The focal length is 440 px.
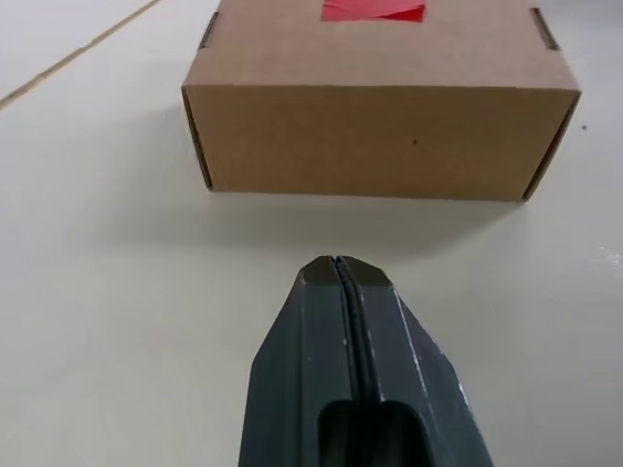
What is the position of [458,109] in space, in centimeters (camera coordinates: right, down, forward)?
(5.4, -4.5, 16.1)

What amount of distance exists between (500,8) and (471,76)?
5.8cm

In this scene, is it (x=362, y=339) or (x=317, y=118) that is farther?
(x=317, y=118)

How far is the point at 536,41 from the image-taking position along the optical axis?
0.570 feet

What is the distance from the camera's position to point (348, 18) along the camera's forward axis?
0.188 m

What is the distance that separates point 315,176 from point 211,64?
0.061m

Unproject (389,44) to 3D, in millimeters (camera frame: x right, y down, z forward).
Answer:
(31, -75, 174)

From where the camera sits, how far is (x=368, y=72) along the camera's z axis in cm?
16.2

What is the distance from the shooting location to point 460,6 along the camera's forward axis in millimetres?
193

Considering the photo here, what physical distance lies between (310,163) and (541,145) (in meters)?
0.091

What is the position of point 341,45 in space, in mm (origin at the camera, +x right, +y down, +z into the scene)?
(12, -75, 174)

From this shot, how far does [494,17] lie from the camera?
0.612 feet

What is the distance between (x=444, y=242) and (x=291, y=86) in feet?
0.285

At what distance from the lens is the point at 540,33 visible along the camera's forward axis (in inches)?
6.98

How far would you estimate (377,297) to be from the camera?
0.071 m

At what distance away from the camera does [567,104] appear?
0.157 metres

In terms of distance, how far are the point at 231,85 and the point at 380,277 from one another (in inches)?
4.35

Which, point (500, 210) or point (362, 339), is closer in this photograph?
point (362, 339)

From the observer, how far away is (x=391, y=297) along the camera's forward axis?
0.236 ft
